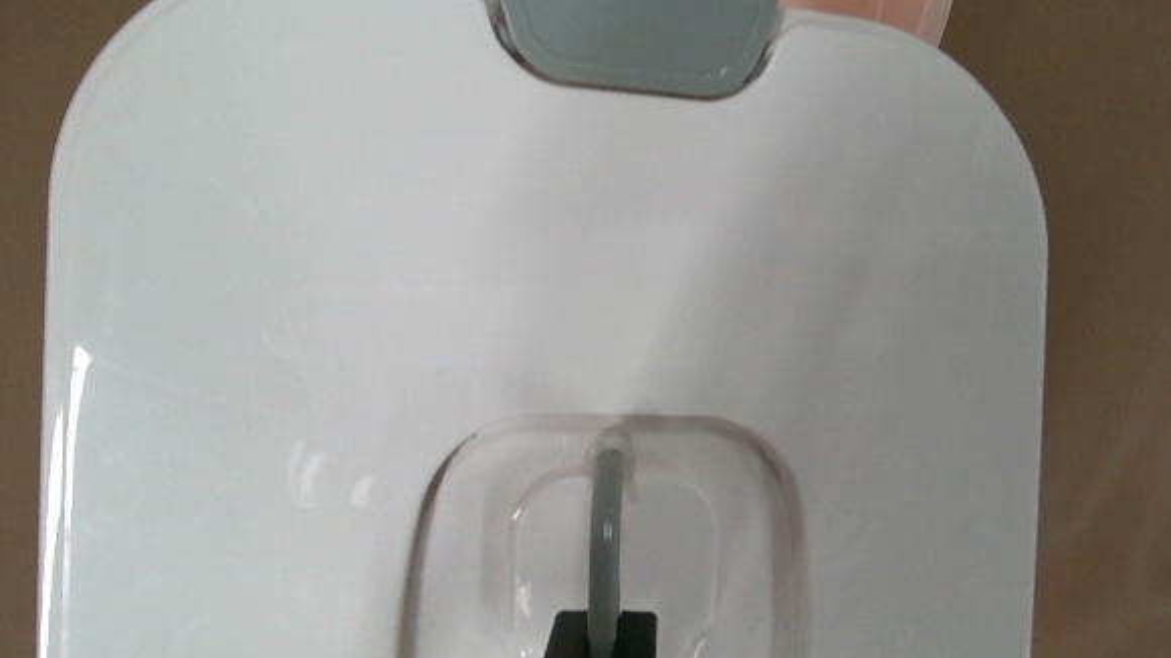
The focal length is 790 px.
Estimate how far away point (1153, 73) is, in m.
0.49
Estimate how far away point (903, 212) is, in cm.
19.2
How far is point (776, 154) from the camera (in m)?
0.19
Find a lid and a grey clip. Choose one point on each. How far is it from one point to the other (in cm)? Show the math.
Lid: at (352, 245), depth ~ 17.3 cm
Grey clip: at (594, 21), depth ~ 16.9 cm
Gap across the image ~ 7.2 cm
Depth gap = 17.3 - 16.9 = 0.4 cm
Distance = sqrt(gap across the image**2 + depth gap**2) = sqrt(7.2**2 + 0.4**2) = 7.2 cm
